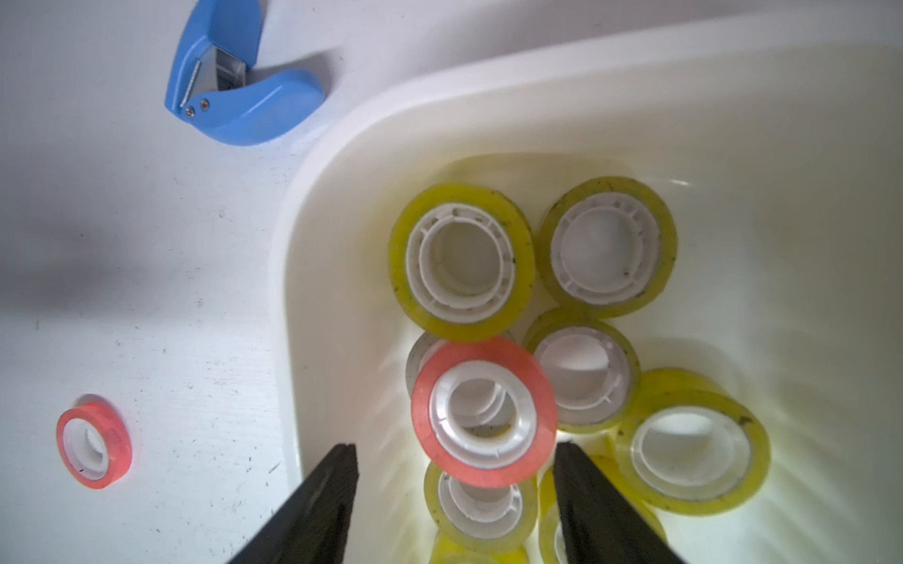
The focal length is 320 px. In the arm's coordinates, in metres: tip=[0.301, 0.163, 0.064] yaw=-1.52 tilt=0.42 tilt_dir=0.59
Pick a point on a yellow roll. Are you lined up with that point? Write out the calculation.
Yellow roll: at (465, 310)
Spot straight below the gripper: (473, 399)
Gap right in the image ≈ 0.000 m
Gap up in the image ≈ 0.039 m
Image right, in the arm's axes = (cos(yaw), sin(yaw)) = (cos(-1.52), sin(-1.52)) = (0.051, -0.999)
Image up, in the arm's axes = (-sin(yaw), cos(yaw)) = (0.999, 0.051)
Move = gap right * image right + gap up * image up = 0.000 * (0.051, -0.999) + 0.039 * (0.999, 0.051) = (0.039, 0.002) m
Goal = tip + move = (0.301, 0.163) + (0.039, 0.002) = (0.340, 0.165) m
Distance to move = sqrt(0.039^2 + 0.002^2) = 0.039 m
Lined up (within 0.02 m)? 0.039 >= 0.02, so no
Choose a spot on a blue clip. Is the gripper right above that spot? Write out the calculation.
Blue clip: at (240, 114)
Spot straight below the gripper: (473, 399)
Gap right in the image ≈ -0.096 m
Gap up in the image ≈ 0.109 m
Image right, in the arm's axes = (cos(yaw), sin(yaw)) = (cos(-1.52), sin(-1.52)) = (0.051, -0.999)
Image up, in the arm's axes = (-sin(yaw), cos(yaw)) = (0.999, 0.051)
Move = gap right * image right + gap up * image up = -0.096 * (0.051, -0.999) + 0.109 * (0.999, 0.051) = (0.104, 0.101) m
Goal = tip + move = (0.301, 0.163) + (0.104, 0.101) = (0.405, 0.264) m
Distance to move = sqrt(0.104^2 + 0.101^2) = 0.145 m
Lined up (within 0.02 m)? 0.145 >= 0.02, so no
